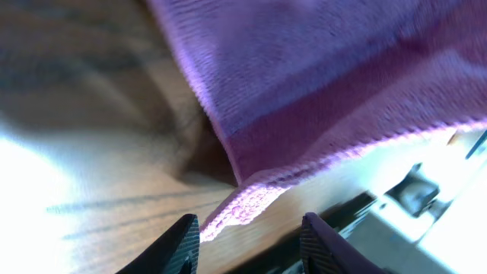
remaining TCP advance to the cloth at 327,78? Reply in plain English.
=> Projected onto the approach axis, the distance from the fingertips to the cloth at 327,78 comes to 6.8cm.
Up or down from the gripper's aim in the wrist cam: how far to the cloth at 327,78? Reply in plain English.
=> In the wrist camera image, the vertical offset of the cloth at 327,78 from the gripper's pointing line is 4.1cm up.
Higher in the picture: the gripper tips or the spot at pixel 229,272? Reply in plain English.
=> In the picture, the gripper tips appear higher than the spot at pixel 229,272.
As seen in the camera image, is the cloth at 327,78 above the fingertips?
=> Yes.
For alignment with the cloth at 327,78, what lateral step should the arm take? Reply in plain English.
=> For the fingers to line up with the cloth at 327,78, the hand should shift 4.7cm right.
